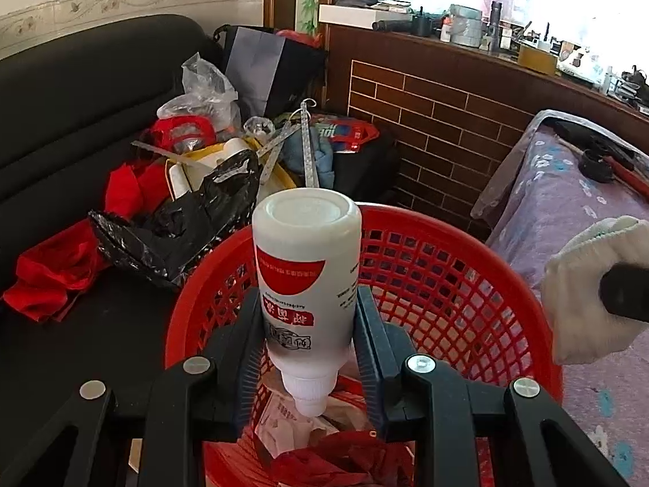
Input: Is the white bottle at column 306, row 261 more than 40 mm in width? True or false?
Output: False
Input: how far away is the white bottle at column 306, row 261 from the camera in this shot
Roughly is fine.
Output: 9 cm
